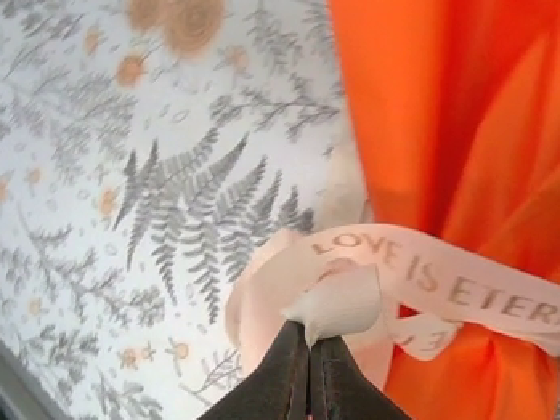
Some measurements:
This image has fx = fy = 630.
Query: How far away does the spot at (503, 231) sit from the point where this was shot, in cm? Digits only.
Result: 19
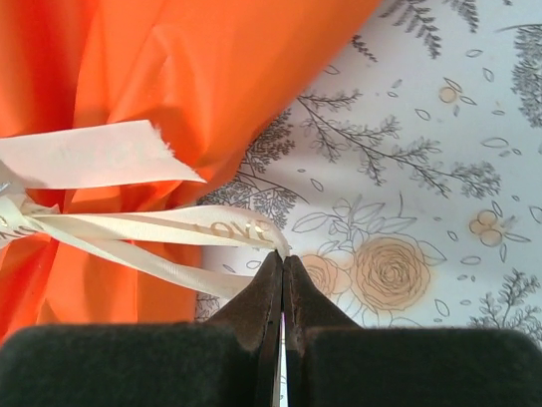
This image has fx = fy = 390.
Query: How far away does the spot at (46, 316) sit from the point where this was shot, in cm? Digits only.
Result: 17
